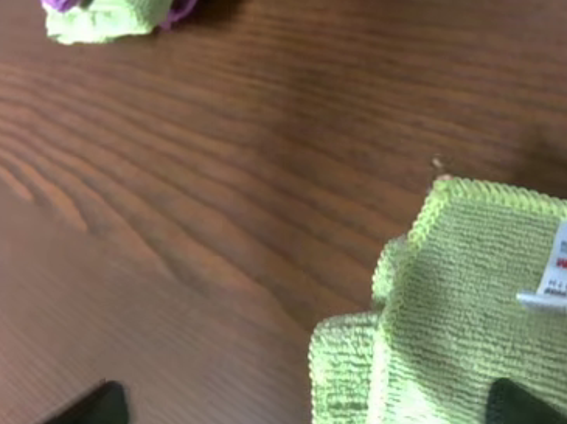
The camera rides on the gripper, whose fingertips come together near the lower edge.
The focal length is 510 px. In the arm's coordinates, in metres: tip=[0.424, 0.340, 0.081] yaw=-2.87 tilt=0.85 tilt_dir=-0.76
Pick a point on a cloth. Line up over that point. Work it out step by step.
Cloth: at (553, 361)
Where the gripper would land: (385, 407)
Offset right in the picture ≈ 0.041 m
Offset up in the picture ≈ 0.012 m
Picture right, in the arm's axes = (cos(yaw), sin(yaw)) = (cos(-2.87), sin(-2.87)) = (-0.963, -0.268)
Picture up, in the arm's axes = (-sin(yaw), cos(yaw)) = (0.268, -0.963)
Move = offset right × picture right + offset up × picture up = 0.041 × (-0.963, -0.268) + 0.012 × (0.268, -0.963) = (-0.036, -0.023) m
Goal = tip + move = (0.424, 0.340) + (-0.036, -0.023) = (0.388, 0.317) m
Distance to move = √((-0.036)² + (-0.023)²) = 0.043 m
Already lined up (within 0.02 m)? 0.043 ≥ 0.02, so no
